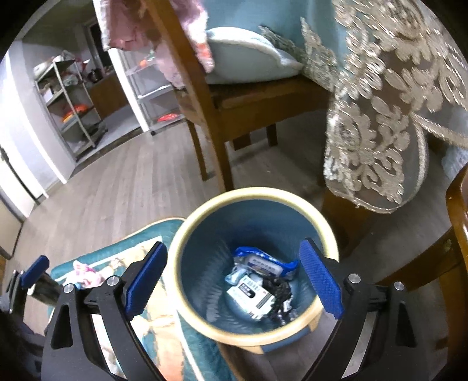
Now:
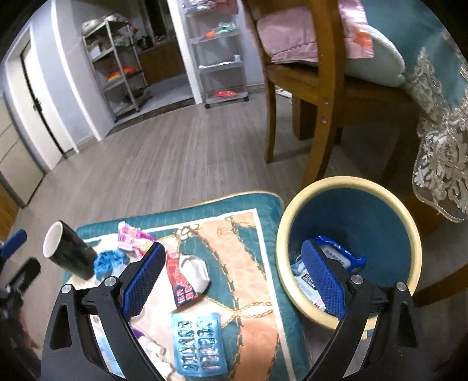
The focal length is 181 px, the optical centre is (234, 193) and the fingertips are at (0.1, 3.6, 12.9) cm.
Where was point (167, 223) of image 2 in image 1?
[104, 257]
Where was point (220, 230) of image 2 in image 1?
[137, 258]
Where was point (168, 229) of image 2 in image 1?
[105, 262]
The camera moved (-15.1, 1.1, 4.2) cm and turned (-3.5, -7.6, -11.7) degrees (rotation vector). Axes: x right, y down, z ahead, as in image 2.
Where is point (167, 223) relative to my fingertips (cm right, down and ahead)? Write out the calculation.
In image 1: (104, 257)
Lens distortion: too large to triangulate
Depth by eye: about 32.4 cm
Right of the camera: about -12.8 cm
Down from the camera: about 5.7 cm
From the fingertips = (right, down, depth) - fingertips = (-12.8, 5.7, 32.4) - (0.1, 3.6, 12.9) = (-12.9, 2.1, 19.5) cm
Between the fingers? no
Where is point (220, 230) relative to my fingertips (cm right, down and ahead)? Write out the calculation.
In image 1: (137, 258)
Lens distortion: too large to triangulate
Depth by eye: about 29.9 cm
Right of the camera: about -2.5 cm
Down from the camera: about 6.2 cm
From the fingertips = (right, down, depth) - fingertips = (-2.5, 6.2, 29.9) - (0.1, 3.6, 12.9) = (-2.6, 2.6, 17.0) cm
Between the fingers? no
